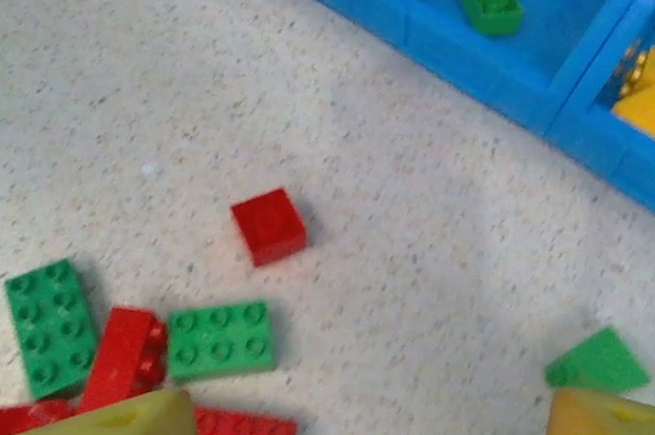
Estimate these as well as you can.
**Suppose the green lego located at x=50, y=315 stays put and the green brick located at x=215, y=341 gets nudged away from it. Seen from the camera, does the green brick located at x=215, y=341 slide left or right?
[a] left
[b] right**
[b] right

**From the camera's view, which of the two is not the rightmost: the green lego located at x=50, y=315 or the red lego located at x=273, y=232?
[a] the green lego
[b] the red lego**
[a] the green lego

**If the robot turns its camera a little to the left, does the green brick located at x=215, y=341 move toward the middle of the view?
[a] no
[b] yes**
[b] yes

